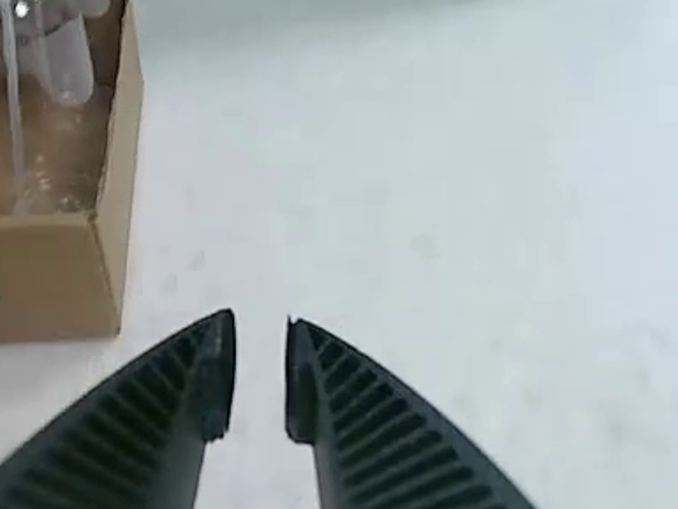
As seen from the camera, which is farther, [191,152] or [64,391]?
[191,152]

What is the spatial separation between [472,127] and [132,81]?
5.60 inches

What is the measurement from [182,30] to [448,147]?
0.154m

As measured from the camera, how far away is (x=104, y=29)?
0.321 m

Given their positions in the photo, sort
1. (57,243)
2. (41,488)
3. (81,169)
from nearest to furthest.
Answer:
(41,488), (57,243), (81,169)

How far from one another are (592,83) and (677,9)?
3.62 inches

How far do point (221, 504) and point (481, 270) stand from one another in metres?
0.119

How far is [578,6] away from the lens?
414mm

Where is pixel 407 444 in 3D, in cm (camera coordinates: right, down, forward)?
(0.9, 2.4, 10.3)

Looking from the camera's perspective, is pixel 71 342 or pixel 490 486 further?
pixel 71 342

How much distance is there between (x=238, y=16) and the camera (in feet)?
1.307

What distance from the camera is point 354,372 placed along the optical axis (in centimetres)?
12.4

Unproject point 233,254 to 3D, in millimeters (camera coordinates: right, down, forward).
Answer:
(-37, 0, 278)

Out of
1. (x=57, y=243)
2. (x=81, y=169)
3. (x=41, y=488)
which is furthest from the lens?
(x=81, y=169)

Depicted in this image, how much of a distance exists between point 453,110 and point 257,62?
0.095 meters

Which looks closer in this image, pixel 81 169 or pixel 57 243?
pixel 57 243

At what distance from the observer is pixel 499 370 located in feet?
0.807

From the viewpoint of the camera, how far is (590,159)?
12.67 inches

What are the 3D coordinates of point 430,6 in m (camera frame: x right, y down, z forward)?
(0.048, -0.129, 0.410)

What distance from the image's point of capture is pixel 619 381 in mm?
244

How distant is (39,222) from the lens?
0.210m

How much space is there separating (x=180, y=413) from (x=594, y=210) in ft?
0.736

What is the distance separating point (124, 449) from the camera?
100 millimetres
